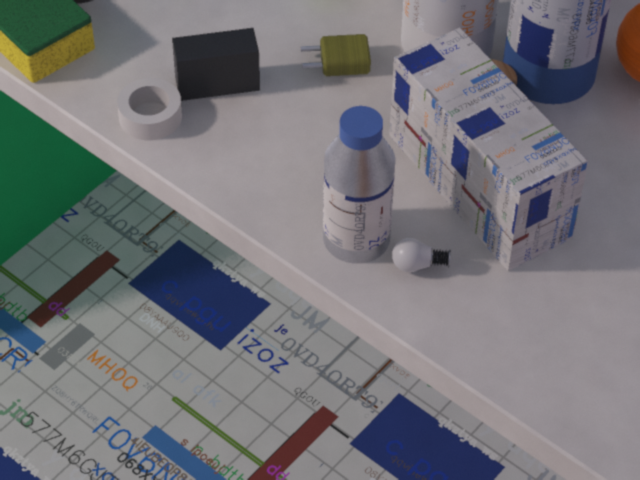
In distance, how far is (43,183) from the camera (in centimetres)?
232.6

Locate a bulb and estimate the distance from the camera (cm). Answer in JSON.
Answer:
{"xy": [418, 255], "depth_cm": 121.6}

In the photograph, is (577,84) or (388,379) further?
(388,379)

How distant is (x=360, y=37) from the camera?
4.452 ft

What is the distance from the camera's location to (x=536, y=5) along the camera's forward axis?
1267 mm

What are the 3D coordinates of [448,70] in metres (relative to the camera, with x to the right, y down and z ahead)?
(0.095, -0.125, 1.239)

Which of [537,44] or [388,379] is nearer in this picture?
[537,44]

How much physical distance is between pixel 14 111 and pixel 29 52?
2.890 feet

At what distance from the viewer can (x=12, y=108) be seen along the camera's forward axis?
217.7 centimetres

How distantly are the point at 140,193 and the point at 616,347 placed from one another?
133.6cm

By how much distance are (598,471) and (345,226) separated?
249mm

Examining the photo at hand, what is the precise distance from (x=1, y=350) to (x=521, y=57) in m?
1.149

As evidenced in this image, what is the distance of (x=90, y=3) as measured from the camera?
1407 millimetres

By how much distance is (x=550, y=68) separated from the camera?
130.8cm

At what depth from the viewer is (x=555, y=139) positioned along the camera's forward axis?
3.929 ft

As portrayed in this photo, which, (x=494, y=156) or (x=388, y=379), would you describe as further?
(x=388, y=379)

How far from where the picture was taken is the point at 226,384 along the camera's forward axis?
2230 millimetres

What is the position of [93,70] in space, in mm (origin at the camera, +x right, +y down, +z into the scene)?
(-183, -137, 1358)
